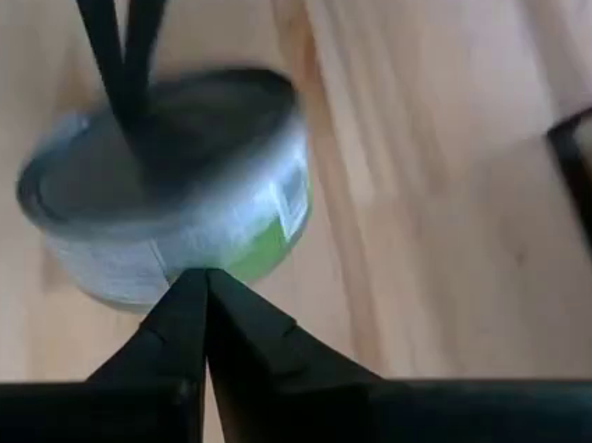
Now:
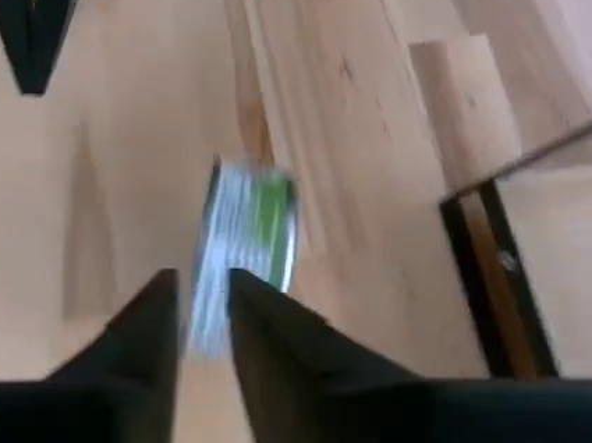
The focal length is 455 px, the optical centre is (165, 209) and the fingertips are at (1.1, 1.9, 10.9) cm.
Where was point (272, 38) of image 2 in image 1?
out of view
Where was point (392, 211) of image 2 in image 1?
[484, 141]
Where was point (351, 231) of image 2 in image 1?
[430, 168]
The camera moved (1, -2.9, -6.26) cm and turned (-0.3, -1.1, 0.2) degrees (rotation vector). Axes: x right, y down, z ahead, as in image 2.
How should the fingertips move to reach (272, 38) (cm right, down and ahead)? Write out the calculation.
Match in image 1: out of view, so can't triangulate
Estimated depth ≈ 26.9 cm
Right of the camera = (x − centre x) × depth ÷ focal length = (272 − 165) × 26.9 ÷ 455 = 6.3 cm
Down from the camera = (y − centre y) × depth ÷ focal length = (38 − 209) × 26.9 ÷ 455 = -10.1 cm
Offset = (right, down, depth) − fingertips = (6.3, -10.1, 26.9) − (1.1, 1.9, 10.9) = (5.2, -12.0, 16.0) cm
Between the fingers? no
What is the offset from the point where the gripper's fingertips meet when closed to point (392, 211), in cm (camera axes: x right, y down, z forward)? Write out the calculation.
Match in image 1: (484, 141)
Lens distortion: small
Without the rotation = (484, 141) rotated by (0.3, 1.1, -0.2) degrees = (497, 136)
Disparity in x = 497 − 392 = 105 px
Pixels from centre = 497 − 165 = 332 px
Depth = (focal length × move right − pixels from centre × move ahead) ÷ disparity = (455 × 1 − 332 × (-6.26)) ÷ 105 = (455 − (-2078.32)) ÷ 105 = 2533.32 ÷ 105 = 24.1 cm
Right of the camera = (x − centre x) × depth ÷ focal length = (392 − 165) × 24.1 ÷ 455 = 12.0 cm
Down from the camera = (y − centre y) × depth ÷ focal length = (211 − 209) × 24.1 ÷ 455 = 0.1 cm
Offset = (right, down, depth) − fingertips = (12.0, 0.1, 24.1) − (1.1, 1.9, 10.9) = (10.9, -1.8, 13.2) cm
Between the fingers? no
